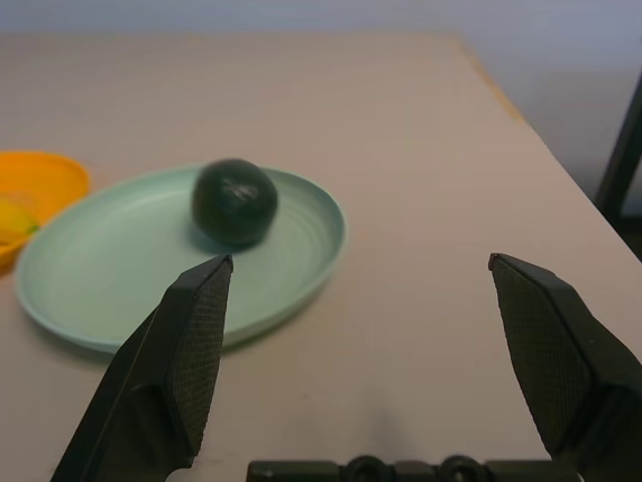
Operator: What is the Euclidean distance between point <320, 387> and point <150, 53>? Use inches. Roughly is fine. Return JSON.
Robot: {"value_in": 26}
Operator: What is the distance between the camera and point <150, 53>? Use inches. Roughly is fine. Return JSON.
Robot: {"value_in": 28}
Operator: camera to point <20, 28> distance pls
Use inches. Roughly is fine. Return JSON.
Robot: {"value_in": 30}
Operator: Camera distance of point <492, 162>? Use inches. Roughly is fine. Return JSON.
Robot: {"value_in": 16}
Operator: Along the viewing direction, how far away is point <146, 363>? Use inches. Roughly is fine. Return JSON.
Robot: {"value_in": 3}
